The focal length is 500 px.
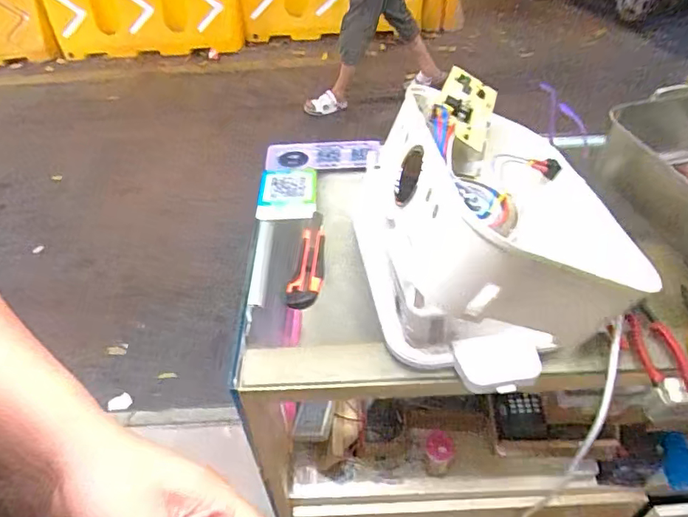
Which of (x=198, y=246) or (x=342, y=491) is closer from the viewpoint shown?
(x=342, y=491)

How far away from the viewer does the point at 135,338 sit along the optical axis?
181.1 centimetres

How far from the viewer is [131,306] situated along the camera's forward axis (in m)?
2.041

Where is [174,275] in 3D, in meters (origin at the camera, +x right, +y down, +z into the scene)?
(-0.719, 0.074, 2.107)

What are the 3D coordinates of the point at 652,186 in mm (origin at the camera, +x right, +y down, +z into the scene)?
(424, -99, 682)

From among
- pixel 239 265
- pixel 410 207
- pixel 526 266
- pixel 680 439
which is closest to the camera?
pixel 526 266

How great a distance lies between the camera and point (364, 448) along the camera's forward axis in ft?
2.634

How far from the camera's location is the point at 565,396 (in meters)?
0.669

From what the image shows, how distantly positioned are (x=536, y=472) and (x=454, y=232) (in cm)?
57.5

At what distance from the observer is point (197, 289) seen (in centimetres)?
201.7

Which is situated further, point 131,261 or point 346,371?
point 131,261

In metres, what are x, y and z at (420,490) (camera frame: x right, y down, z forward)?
(0.125, 0.380, 0.812)

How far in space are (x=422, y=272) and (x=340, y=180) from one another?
377mm

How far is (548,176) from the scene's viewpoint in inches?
26.45

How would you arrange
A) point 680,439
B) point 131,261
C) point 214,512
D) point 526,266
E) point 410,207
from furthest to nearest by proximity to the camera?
point 131,261 → point 680,439 → point 410,207 → point 526,266 → point 214,512

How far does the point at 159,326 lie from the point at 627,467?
159.7cm

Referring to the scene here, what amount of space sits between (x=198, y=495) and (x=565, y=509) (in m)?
0.775

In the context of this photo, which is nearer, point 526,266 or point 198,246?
point 526,266

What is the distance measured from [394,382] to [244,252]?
62.26 inches

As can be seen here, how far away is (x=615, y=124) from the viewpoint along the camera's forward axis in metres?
0.650

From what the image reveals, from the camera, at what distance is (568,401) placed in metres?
0.670

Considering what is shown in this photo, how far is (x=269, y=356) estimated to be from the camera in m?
0.574

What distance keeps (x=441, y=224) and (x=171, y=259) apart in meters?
1.898
